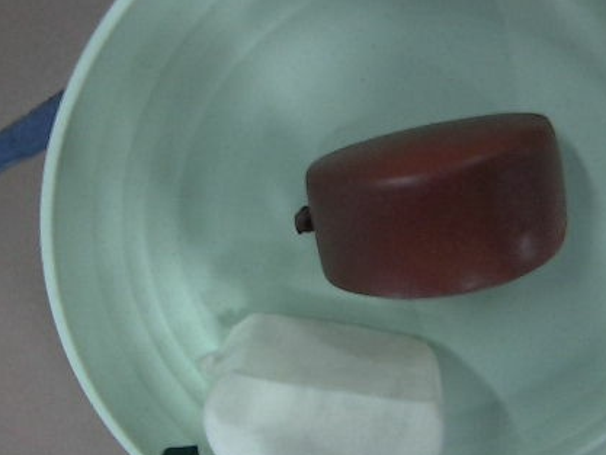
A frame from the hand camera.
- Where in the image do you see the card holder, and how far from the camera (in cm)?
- I can't find the card holder in this picture.
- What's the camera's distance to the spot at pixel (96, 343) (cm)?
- 18.4 cm
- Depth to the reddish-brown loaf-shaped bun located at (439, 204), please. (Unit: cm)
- 14.3 cm
